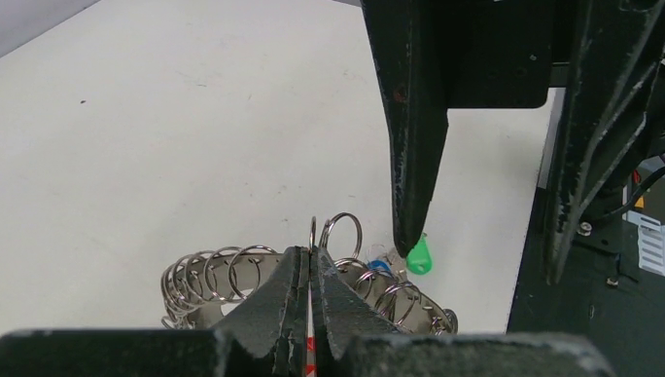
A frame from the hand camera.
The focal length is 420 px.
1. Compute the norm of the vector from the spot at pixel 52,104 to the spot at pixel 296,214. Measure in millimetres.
347
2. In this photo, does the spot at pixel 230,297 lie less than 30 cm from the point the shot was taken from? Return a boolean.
True
